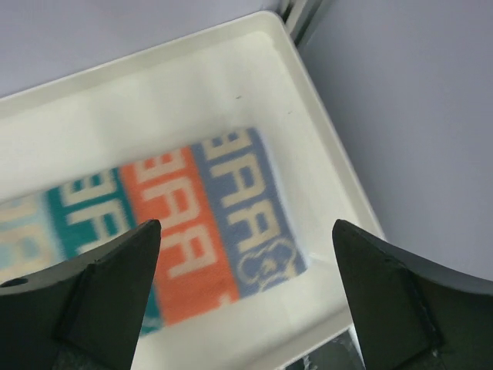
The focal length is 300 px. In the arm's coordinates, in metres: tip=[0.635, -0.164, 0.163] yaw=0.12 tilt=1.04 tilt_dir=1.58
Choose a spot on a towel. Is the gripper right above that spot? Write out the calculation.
Towel: at (228, 246)
Spot straight below the gripper: (224, 231)
Gap right in the picture ≈ 0.003 m
Gap up in the picture ≈ -0.012 m
Picture right, in the arm's axes = (cos(yaw), sin(yaw)) = (cos(0.12), sin(0.12)) = (0.993, 0.120)
Picture up, in the arm's axes = (-sin(yaw), cos(yaw)) = (-0.120, 0.993)
Move = gap right × picture right + gap up × picture up = 0.003 × (0.993, 0.120) + (-0.012) × (-0.120, 0.993) = (0.004, -0.012) m
Goal = tip + move = (0.635, -0.164) + (0.004, -0.012) = (0.639, -0.176) m
Length of the move = √(0.004² + (-0.012)²) = 0.013 m
Lined up (within 0.02 m)? 0.013 < 0.02, so yes
